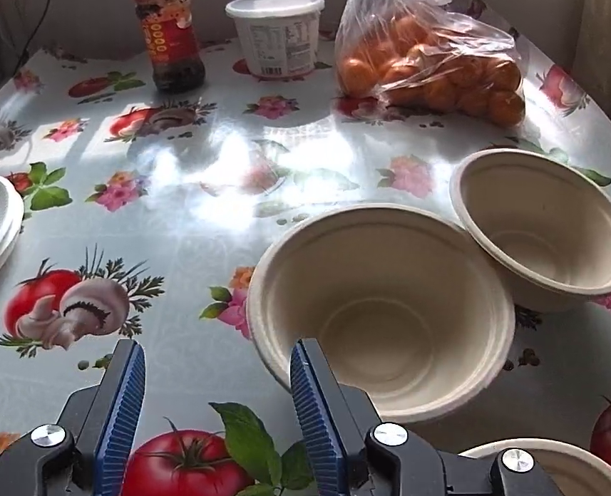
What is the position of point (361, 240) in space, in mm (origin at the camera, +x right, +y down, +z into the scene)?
(33, -4, 252)

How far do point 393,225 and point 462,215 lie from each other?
42mm

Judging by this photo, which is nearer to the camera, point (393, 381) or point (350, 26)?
point (393, 381)

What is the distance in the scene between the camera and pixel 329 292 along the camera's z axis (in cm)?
25.1

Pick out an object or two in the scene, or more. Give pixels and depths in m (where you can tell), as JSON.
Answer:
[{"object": "big bowl", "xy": [382, 310], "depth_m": 0.254}, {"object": "white plastic tub", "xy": [276, 32], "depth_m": 0.448}, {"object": "red-lidded glass jar", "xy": [168, 35]}]

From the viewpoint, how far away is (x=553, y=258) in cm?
27.2

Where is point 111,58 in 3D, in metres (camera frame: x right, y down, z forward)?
(-0.315, -0.323, 0.635)

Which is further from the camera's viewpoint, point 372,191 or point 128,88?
point 128,88

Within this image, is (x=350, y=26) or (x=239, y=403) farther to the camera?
(x=350, y=26)

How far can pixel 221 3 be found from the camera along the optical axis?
609mm

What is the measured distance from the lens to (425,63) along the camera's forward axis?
400mm

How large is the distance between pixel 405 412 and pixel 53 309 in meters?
0.234

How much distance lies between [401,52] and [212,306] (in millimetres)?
329

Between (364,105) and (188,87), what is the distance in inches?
8.42

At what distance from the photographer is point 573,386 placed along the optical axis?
0.691 ft

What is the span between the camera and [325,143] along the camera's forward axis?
0.387 m

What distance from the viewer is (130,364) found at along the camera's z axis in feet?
0.331

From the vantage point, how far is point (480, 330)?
208 millimetres
